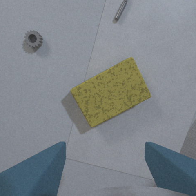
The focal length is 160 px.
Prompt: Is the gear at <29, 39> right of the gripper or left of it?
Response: left

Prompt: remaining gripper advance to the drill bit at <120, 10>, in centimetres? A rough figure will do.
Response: roughly 15 cm

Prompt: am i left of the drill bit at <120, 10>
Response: yes

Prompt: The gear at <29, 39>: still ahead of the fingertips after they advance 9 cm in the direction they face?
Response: yes

